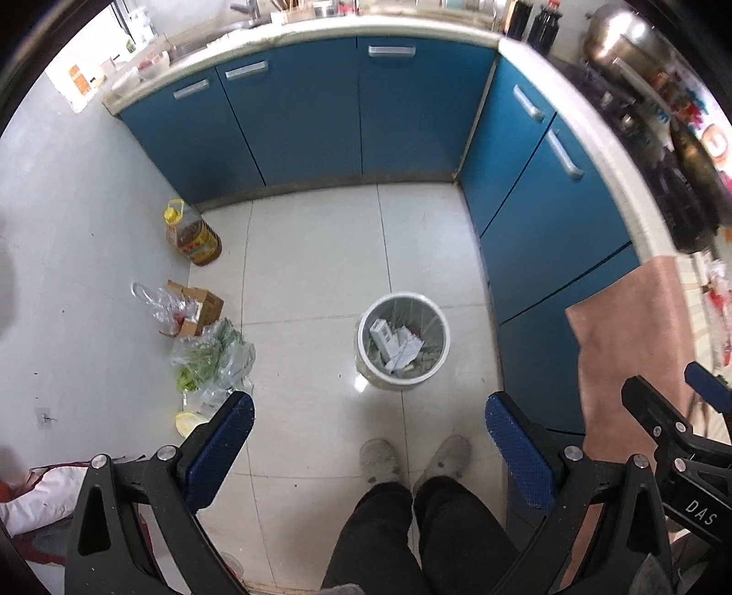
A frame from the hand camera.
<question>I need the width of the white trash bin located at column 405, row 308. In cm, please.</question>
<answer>roughly 25.7 cm</answer>
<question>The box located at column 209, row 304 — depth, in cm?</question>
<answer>roughly 94.7 cm</answer>
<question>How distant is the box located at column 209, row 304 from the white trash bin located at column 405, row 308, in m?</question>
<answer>roughly 0.721 m</answer>
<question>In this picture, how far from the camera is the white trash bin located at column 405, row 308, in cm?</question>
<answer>roughly 83.1 cm</answer>
